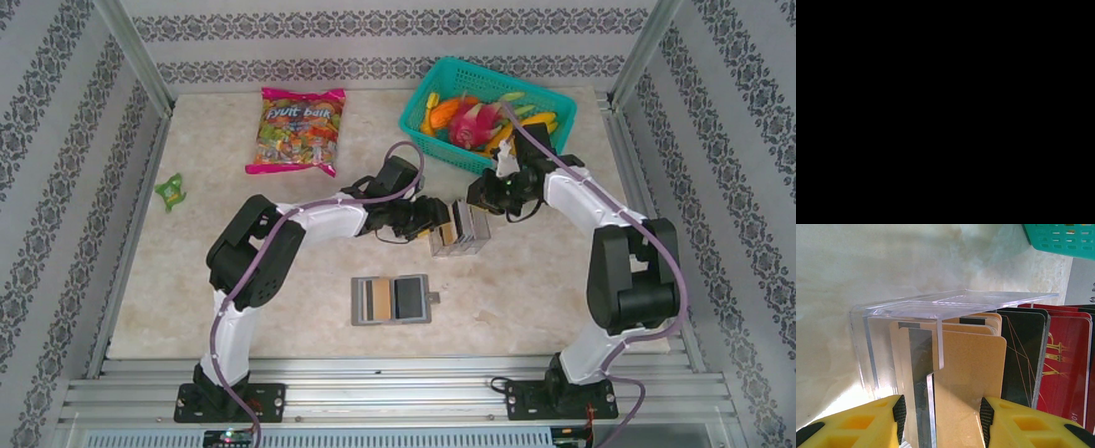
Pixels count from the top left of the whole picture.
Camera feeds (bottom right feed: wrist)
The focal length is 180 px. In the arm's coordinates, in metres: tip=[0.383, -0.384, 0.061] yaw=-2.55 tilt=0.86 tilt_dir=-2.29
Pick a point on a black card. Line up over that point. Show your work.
Black card: pixel (1022, 359)
Going straight down, the gripper lands at: (943, 404)
Error right in the image ≈ 0.036 m
Error up in the image ≈ 0.020 m
Image right, in the arm's axes = (cos(yaw), sin(yaw)) = (cos(-2.55), sin(-2.55)) = (-0.830, -0.558)
Image up, in the arm's axes = (-sin(yaw), cos(yaw)) = (0.558, -0.830)
Move = error right × image right + error up × image up = 0.036 × (-0.830, -0.558) + 0.020 × (0.558, -0.830) = (-0.019, -0.037) m
Goal = tip + move = (0.383, -0.384) + (-0.019, -0.037) = (0.364, -0.421) m
Distance to move = √((-0.019)² + (-0.037)²) = 0.042 m
Already lined up (within 0.02 m)? 0.042 ≥ 0.02, so no
